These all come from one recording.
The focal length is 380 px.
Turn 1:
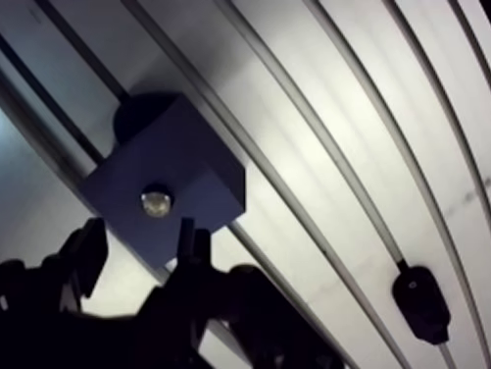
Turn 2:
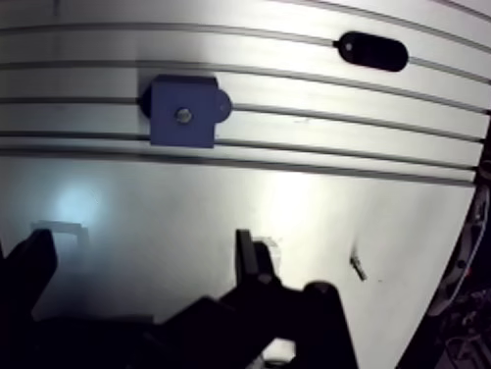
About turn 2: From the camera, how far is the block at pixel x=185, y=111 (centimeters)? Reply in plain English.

Seen from the camera, the block at pixel x=185, y=111 lies at a depth of 41.3 cm.

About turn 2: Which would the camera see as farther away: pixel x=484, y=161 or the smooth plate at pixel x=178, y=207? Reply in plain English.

Of pixel x=484, y=161 and the smooth plate at pixel x=178, y=207, the more distant from the viewpoint is pixel x=484, y=161.

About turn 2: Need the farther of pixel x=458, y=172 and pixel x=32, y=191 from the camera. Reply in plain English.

Checking pixel x=458, y=172 against pixel x=32, y=191, the farther from the camera turns out to be pixel x=458, y=172.

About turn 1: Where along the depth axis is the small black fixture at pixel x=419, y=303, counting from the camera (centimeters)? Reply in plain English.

The depth of the small black fixture at pixel x=419, y=303 is 31.2 cm.

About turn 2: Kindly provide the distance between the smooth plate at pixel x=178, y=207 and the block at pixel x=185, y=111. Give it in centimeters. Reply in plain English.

From the smooth plate at pixel x=178, y=207 to the block at pixel x=185, y=111 it is 16.3 cm.

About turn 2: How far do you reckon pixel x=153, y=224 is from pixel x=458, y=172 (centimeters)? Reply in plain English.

Taking depth into account, pixel x=153, y=224 and pixel x=458, y=172 are 50.2 cm apart.

